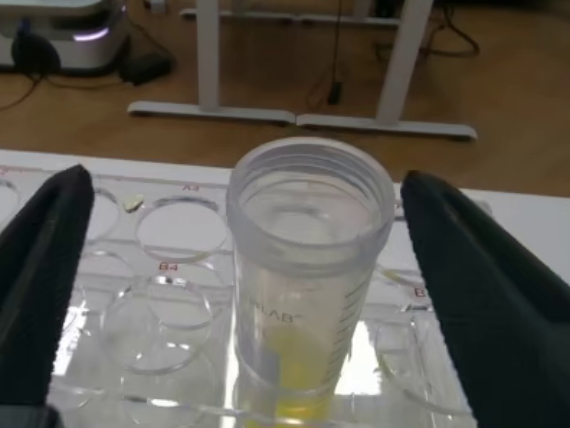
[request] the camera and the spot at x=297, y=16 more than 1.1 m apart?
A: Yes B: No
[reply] A: Yes
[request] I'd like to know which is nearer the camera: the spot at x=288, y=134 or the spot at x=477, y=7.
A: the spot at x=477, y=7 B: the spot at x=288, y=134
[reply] B: the spot at x=288, y=134
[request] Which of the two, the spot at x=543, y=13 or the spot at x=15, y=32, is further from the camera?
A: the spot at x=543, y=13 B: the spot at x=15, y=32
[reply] A: the spot at x=543, y=13
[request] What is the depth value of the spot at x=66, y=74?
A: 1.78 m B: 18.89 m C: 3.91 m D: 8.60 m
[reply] A: 1.78 m
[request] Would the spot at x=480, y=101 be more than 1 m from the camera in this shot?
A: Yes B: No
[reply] A: Yes
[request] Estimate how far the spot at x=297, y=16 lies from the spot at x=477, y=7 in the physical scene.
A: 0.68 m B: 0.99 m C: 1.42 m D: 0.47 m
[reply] B: 0.99 m
